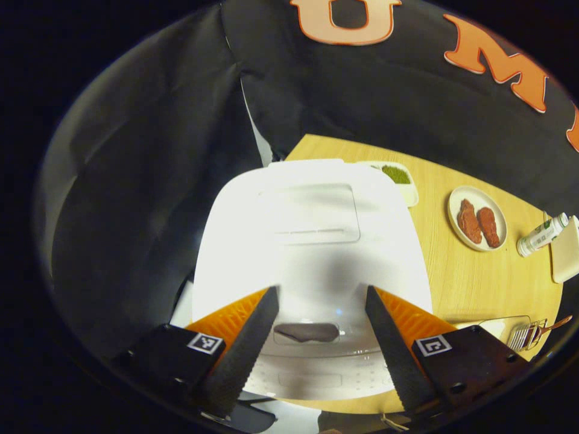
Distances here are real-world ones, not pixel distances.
Going straight from the spot at pixel x=257, y=139 to the spot at pixel x=429, y=87 covers 77.4 centimetres.
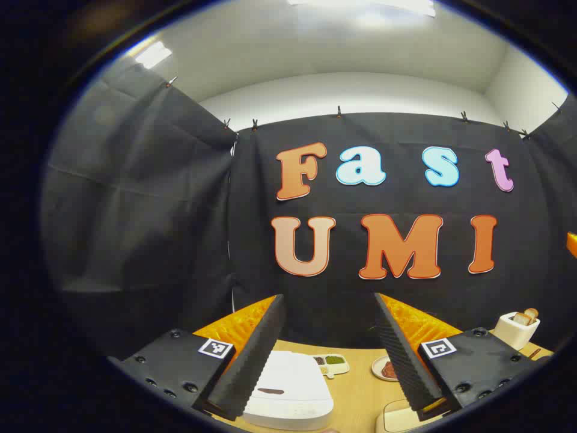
Going straight from the spot at pixel x=308, y=311 to the small divided dish seen at x=332, y=362 covers 31.6 centimetres.
